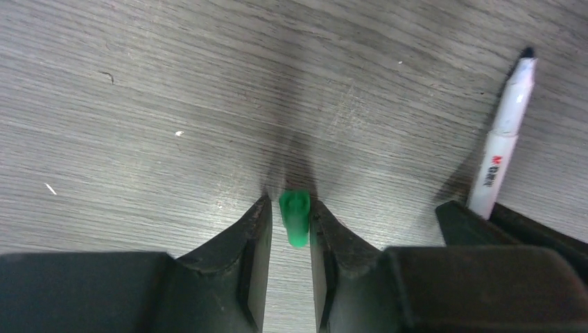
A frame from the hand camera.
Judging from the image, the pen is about 7.2 cm long.
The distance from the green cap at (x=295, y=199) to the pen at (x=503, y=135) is 9.2 cm.
